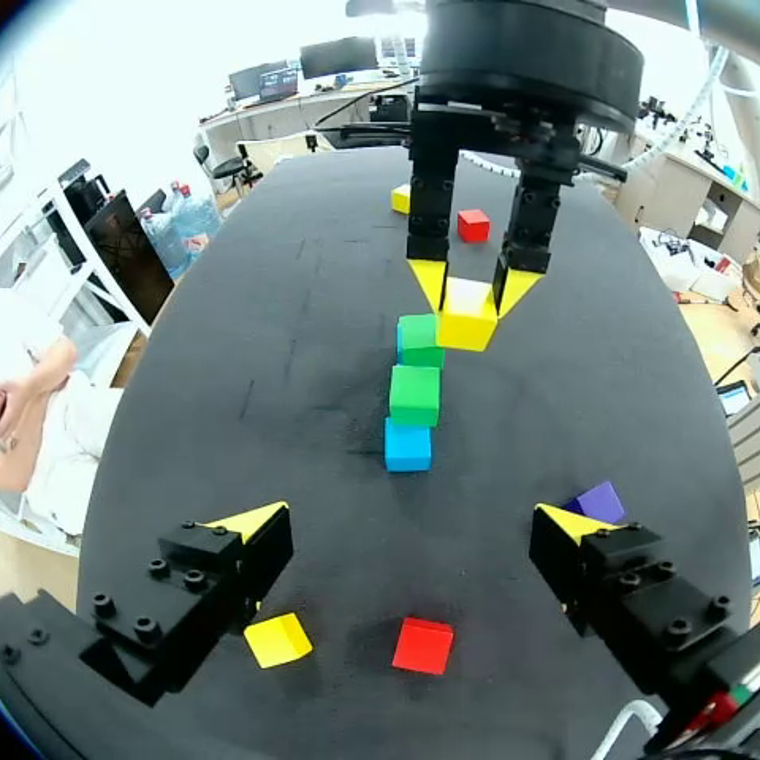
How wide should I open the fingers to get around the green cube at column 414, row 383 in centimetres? 3.0 cm.
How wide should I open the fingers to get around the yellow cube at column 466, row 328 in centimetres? 3.0 cm.
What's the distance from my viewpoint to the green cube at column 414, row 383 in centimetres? 20.9 cm.
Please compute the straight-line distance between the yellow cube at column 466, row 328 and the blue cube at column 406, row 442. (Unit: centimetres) 8.4 cm.
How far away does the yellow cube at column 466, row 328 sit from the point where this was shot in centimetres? 18.6 cm.
